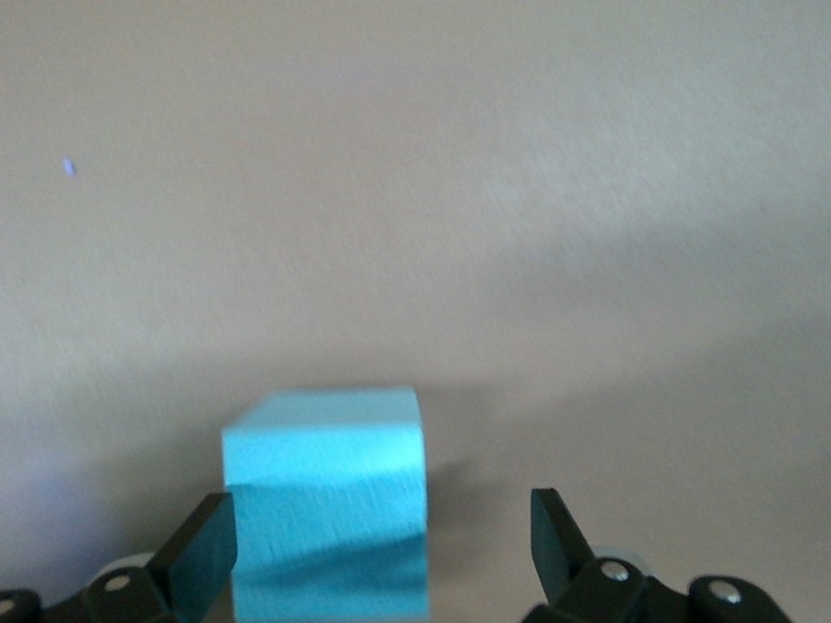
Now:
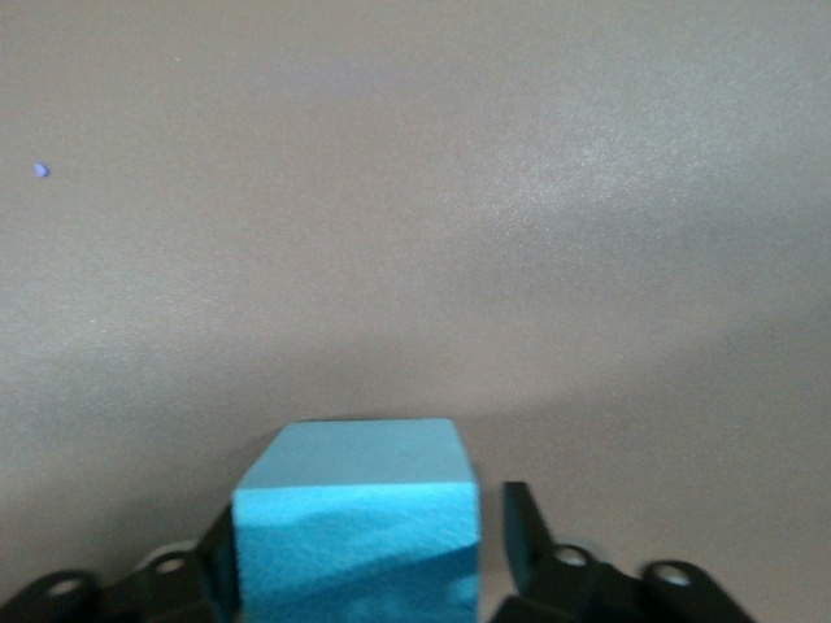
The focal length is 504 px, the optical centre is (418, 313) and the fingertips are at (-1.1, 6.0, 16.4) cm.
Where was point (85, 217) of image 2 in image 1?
[105, 210]
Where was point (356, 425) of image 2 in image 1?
[336, 395]
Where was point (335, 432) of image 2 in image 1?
[316, 401]
